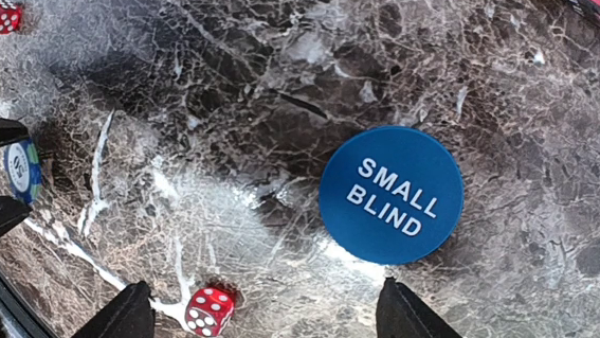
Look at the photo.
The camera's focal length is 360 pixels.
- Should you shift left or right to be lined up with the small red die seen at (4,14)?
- Left.
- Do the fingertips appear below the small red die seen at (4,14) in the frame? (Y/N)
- Y.
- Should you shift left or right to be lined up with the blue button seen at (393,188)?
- Right.
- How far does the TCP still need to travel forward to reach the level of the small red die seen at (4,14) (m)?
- 0.105 m.
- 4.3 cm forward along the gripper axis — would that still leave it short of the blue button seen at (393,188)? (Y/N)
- N.
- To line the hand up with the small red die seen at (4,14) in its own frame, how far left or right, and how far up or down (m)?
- Left: 0.142 m, then up: 0.071 m.
